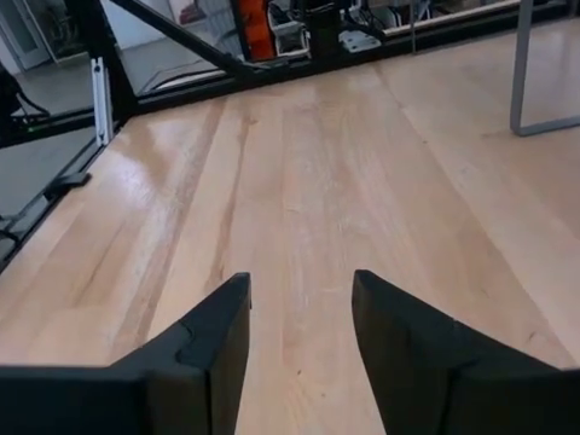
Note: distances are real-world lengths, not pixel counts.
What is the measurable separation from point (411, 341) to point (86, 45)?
0.674 meters

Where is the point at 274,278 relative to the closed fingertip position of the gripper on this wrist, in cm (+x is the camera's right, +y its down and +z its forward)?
(-1.3, 2.4, 16.6)

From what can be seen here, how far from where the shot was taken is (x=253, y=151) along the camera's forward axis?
17.83 inches

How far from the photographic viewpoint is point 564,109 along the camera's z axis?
386 millimetres

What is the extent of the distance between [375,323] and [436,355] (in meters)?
0.025

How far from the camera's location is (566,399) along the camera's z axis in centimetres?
4.2

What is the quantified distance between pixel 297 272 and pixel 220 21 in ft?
8.911

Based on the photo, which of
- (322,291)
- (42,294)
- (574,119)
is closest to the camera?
(322,291)

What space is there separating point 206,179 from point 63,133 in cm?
43.1

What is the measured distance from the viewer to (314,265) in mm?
278

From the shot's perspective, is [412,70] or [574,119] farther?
[412,70]

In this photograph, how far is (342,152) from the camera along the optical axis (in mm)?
406

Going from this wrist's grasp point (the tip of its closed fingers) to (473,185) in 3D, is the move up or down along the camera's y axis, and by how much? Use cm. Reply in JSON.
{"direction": "up", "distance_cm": 4.4}

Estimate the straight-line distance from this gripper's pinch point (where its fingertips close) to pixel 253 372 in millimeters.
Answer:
129

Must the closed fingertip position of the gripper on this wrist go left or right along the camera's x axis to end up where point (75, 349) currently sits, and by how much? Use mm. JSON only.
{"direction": "left", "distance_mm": 148}

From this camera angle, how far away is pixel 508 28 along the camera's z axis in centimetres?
60.8

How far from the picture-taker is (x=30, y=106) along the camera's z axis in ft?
2.280

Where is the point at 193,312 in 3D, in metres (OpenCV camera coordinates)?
(-0.019, 0.019, 0.077)

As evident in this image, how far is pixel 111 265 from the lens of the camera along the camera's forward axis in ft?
1.064

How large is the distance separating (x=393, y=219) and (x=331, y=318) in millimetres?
103

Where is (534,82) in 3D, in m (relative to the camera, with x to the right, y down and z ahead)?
(0.266, -0.147, 0.446)

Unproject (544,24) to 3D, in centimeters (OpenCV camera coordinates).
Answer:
(36.8, -28.0, 59.6)

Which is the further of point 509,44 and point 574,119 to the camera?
point 509,44

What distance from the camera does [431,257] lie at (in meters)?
0.263

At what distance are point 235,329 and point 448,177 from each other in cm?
30.1

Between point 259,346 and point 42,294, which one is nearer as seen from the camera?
point 259,346

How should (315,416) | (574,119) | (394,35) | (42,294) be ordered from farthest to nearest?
(394,35) > (574,119) > (42,294) > (315,416)
